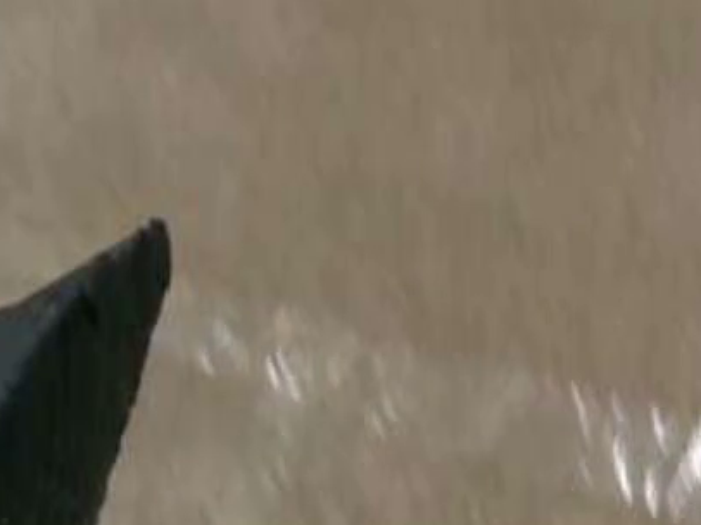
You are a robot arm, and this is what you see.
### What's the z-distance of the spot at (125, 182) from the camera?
0.68 metres

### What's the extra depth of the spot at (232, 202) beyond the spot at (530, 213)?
0.09 metres

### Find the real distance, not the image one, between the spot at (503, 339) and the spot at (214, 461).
0.19 metres

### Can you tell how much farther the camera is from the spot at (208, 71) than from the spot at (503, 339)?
0.18 metres

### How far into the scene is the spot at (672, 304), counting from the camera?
0.49 metres

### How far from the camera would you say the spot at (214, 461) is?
0.55 metres

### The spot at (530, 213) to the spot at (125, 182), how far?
0.32 metres

